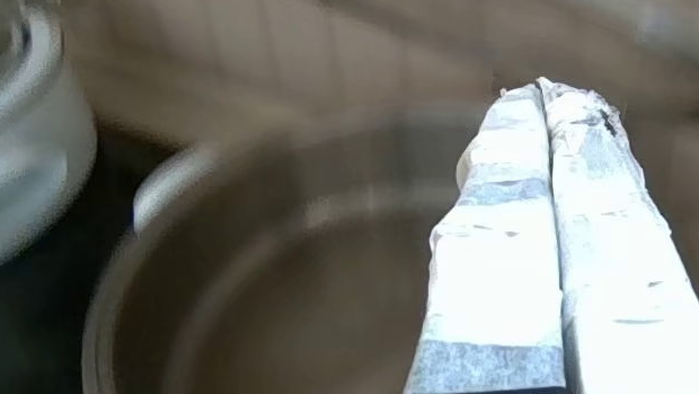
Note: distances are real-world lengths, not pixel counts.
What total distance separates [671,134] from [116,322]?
36.3cm

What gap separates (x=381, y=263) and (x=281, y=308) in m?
0.074

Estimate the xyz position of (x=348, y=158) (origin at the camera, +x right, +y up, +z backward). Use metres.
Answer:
(0.001, 0.028, -0.531)

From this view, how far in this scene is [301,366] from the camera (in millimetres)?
492

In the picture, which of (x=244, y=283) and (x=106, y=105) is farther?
(x=106, y=105)

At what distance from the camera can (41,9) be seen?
72.0cm

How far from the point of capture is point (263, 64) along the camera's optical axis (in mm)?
719

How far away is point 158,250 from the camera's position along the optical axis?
46.4cm

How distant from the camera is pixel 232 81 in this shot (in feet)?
2.493

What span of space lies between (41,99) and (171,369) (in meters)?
0.281

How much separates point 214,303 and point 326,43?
0.254 meters

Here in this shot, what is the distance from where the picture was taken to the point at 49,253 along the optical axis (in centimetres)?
63.1

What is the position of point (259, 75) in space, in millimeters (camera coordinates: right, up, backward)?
(-85, 119, -728)

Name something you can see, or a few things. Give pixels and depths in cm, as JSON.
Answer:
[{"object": "pot", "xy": [271, 321], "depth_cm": 51.1}]

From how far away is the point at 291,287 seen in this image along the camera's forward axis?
0.524 meters

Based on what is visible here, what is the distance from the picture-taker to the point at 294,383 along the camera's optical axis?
1.596ft
